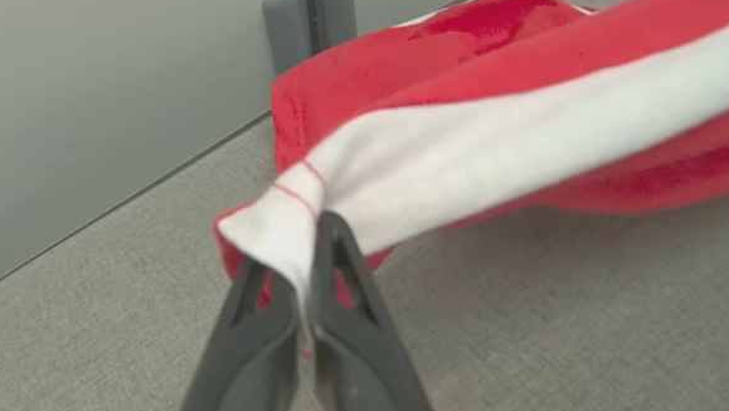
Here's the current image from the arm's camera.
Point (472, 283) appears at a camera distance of 29.6 cm.
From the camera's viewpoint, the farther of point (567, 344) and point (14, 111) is point (14, 111).
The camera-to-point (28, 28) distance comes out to 42.1 cm.
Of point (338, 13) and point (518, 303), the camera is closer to point (518, 303).
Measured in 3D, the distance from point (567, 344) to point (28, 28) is 40.4 cm.
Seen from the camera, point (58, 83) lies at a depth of 47.4 cm.
